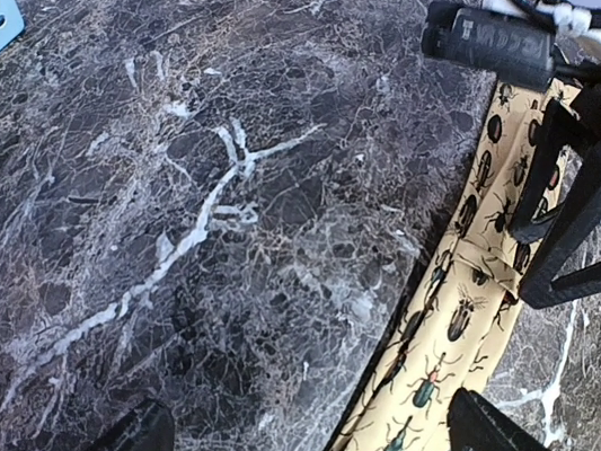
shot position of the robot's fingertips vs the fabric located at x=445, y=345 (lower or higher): lower
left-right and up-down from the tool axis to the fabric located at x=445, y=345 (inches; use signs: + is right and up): 2.5, -1.5
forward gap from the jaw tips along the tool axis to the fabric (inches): 2.6
